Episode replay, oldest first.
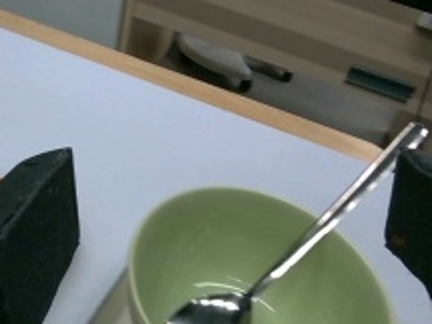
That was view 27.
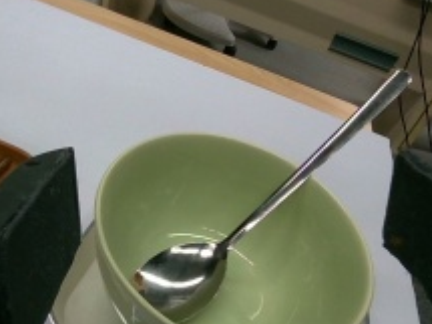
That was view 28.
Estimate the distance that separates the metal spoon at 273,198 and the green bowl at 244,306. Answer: 5.7cm
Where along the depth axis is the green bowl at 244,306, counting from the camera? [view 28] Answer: 22.1cm
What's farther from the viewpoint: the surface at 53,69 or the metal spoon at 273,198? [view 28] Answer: The surface at 53,69
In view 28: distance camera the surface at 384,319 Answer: 25.8cm
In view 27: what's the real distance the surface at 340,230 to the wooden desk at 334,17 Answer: 111.4cm
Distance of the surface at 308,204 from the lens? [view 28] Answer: 22.6cm
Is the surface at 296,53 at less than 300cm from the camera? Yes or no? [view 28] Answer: Yes
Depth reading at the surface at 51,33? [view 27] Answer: 55.9cm
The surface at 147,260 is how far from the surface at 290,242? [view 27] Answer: 8.3cm
